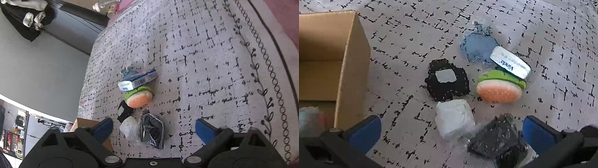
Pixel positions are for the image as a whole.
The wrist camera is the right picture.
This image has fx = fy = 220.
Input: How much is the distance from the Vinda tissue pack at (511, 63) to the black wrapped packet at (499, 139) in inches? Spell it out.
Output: four inches
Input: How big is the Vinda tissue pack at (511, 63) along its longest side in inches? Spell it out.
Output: two inches
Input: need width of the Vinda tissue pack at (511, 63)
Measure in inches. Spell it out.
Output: one inch
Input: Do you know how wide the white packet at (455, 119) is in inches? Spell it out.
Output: two inches
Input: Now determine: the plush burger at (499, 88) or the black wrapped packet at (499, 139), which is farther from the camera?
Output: the plush burger
